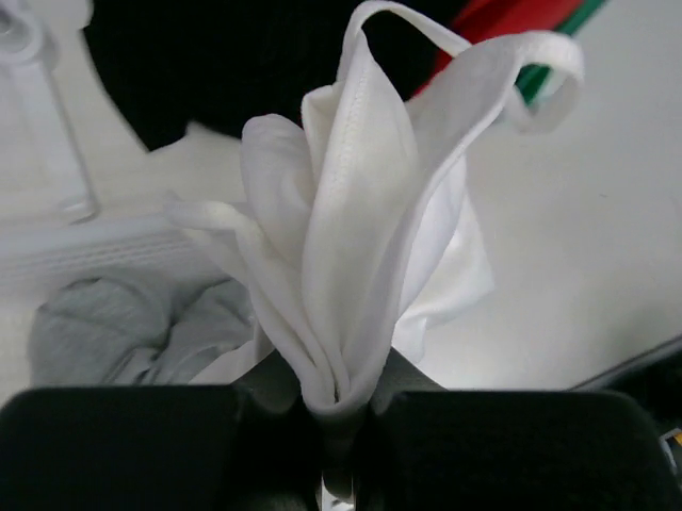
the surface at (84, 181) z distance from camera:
398 mm
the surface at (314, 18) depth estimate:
395 mm
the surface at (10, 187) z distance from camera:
406 mm
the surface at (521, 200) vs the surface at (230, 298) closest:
The surface at (230, 298)
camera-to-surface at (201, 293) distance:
402 mm
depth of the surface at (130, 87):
419 mm
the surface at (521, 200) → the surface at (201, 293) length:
359 mm
